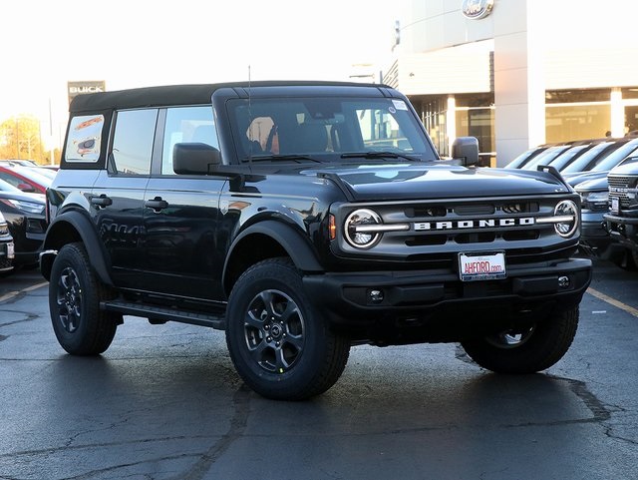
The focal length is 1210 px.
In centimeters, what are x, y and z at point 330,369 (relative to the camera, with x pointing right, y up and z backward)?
(6, -71, -665)

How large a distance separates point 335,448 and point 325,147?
2.73 metres

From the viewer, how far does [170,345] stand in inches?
373

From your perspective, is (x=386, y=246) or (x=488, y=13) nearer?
(x=386, y=246)

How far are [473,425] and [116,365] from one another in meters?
3.23

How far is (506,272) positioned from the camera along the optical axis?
665cm

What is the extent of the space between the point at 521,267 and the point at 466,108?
41.8 metres

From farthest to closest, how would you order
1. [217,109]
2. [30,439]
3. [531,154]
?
[531,154], [217,109], [30,439]

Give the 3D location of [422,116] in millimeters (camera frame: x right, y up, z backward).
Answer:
(4530, 5427, -53062)

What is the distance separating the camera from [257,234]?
7.12 metres

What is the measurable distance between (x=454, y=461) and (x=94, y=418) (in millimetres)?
2218

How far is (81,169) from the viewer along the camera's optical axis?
9.21 metres

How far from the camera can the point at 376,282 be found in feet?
21.0

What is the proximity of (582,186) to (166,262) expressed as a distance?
8.99 m

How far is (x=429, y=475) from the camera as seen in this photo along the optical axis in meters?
5.25

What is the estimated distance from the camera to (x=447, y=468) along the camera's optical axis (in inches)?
211

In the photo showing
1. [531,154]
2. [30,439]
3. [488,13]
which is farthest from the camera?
[488,13]

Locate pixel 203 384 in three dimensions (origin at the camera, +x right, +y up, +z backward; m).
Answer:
(-0.73, -0.91, -7.65)

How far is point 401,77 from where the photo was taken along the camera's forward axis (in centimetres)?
4594

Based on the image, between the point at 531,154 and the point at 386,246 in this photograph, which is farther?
the point at 531,154

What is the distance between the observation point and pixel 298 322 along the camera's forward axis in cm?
687

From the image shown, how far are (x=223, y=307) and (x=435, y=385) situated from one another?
1425 mm
